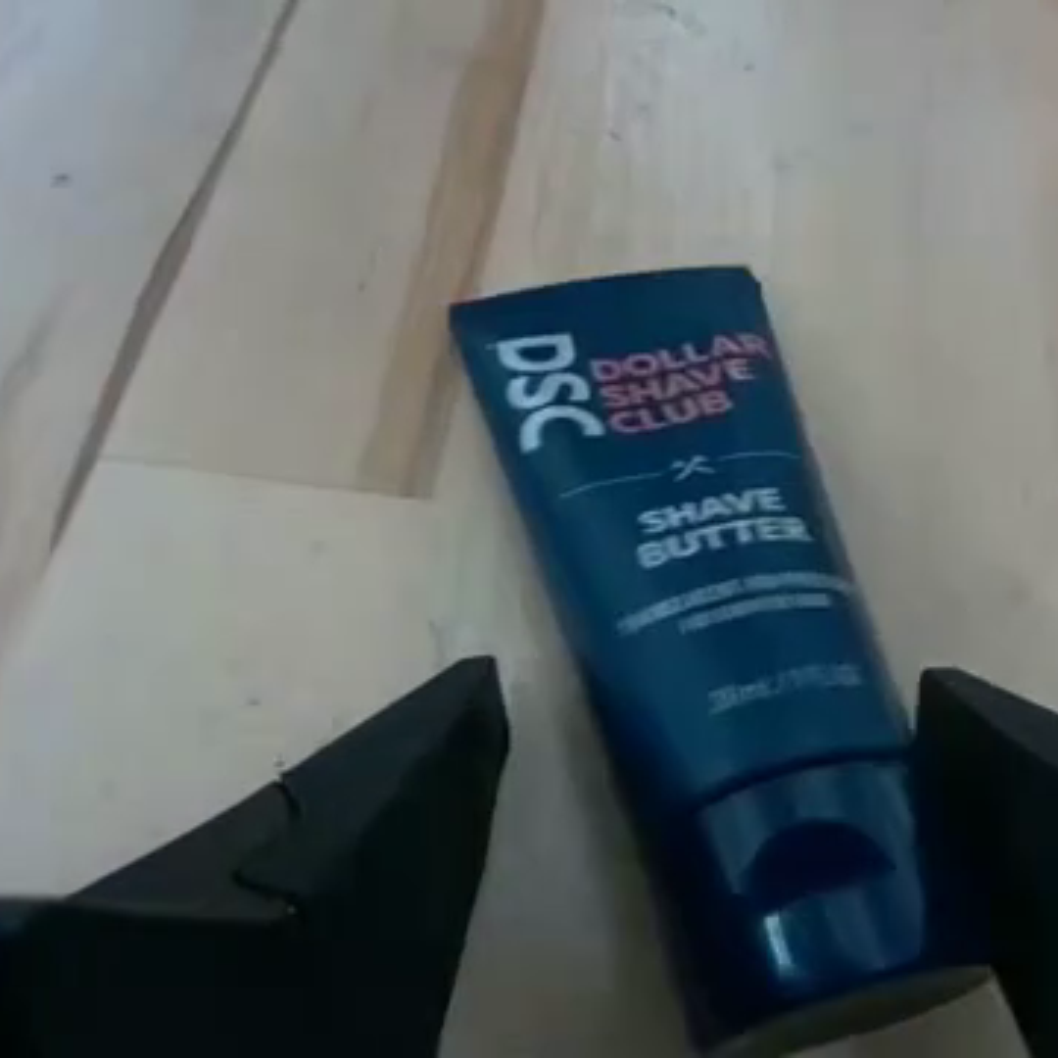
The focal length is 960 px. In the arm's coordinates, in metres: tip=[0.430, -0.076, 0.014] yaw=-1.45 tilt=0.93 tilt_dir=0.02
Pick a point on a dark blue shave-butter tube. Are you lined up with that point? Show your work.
Dark blue shave-butter tube: at (686, 559)
Going straight down, the gripper lands at: (710, 703)
Offset right in the picture ≈ -0.006 m
Offset up in the picture ≈ 0.007 m
Picture right, in the arm's axes = (cos(yaw), sin(yaw)) = (cos(-1.45), sin(-1.45)) = (0.121, -0.993)
Picture up, in the arm's axes = (-sin(yaw), cos(yaw)) = (0.993, 0.121)
Move = offset right × picture right + offset up × picture up = -0.006 × (0.121, -0.993) + 0.007 × (0.993, 0.121) = (0.006, 0.007) m
New position = tip + move = (0.430, -0.076) + (0.006, 0.007) = (0.436, -0.069) m
Distance to move = √(0.006² + 0.007²) = 0.009 m
Lined up (within 0.02 m)? 0.009 < 0.02, so yes
